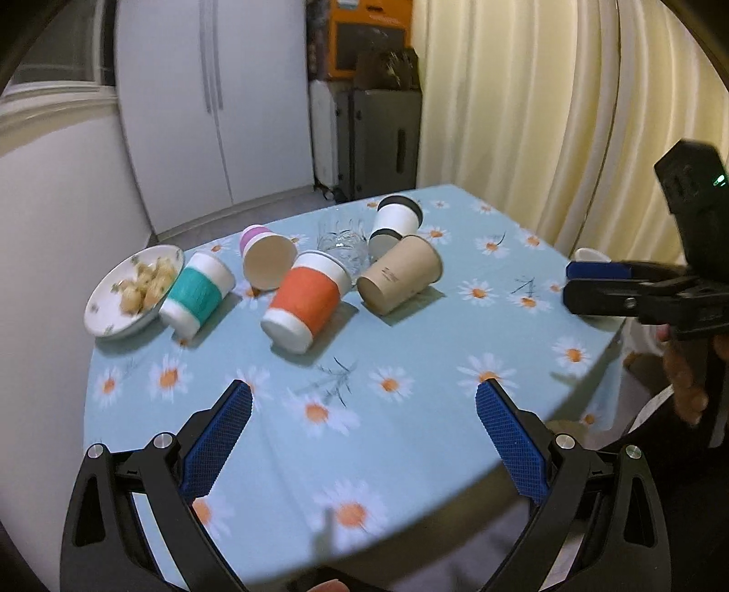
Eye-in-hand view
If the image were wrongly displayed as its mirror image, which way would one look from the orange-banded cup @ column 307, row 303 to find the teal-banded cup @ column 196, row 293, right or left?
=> right
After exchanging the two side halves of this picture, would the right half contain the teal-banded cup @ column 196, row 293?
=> yes
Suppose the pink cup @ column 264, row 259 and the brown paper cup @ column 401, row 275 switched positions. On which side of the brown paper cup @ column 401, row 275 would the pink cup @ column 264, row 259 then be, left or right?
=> right
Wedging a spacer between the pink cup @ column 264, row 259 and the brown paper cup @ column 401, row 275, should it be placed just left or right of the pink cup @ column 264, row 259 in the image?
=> right
